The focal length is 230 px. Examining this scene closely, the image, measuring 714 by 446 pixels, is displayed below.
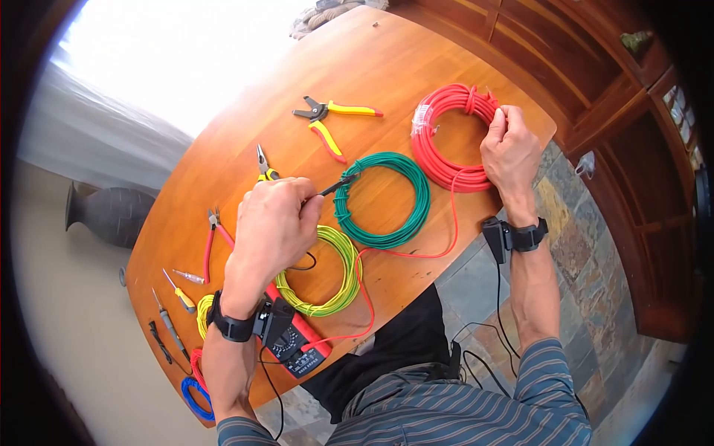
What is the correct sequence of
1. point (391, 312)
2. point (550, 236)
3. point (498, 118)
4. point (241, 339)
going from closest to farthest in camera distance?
point (241, 339), point (498, 118), point (391, 312), point (550, 236)

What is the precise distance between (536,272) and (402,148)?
0.924ft

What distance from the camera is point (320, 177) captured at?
363 mm

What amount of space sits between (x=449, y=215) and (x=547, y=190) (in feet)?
3.594

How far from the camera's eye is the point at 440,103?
1.005ft

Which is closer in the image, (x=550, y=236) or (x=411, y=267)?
(x=411, y=267)

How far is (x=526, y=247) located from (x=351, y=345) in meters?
0.295

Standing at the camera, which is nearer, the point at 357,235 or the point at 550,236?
the point at 357,235

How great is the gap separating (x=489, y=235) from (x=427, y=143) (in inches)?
6.25

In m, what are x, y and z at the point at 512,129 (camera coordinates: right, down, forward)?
(0.191, -0.115, 0.222)

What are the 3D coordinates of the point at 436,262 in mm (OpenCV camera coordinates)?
(110, 60, 315)

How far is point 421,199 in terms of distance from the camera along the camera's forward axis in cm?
31.5

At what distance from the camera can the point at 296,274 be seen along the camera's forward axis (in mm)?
343

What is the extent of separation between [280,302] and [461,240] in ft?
0.853

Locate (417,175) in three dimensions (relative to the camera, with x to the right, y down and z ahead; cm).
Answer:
(8.2, -6.5, 31.8)

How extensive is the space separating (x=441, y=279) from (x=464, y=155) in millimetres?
769

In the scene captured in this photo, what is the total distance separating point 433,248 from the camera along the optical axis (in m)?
0.319

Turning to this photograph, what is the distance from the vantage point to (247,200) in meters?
0.217

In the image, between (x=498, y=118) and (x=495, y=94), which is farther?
(x=495, y=94)

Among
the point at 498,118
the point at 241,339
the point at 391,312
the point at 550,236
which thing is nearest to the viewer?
the point at 241,339

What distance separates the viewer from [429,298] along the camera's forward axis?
539mm

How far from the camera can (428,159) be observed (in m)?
0.306

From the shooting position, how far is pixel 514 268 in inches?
10.96
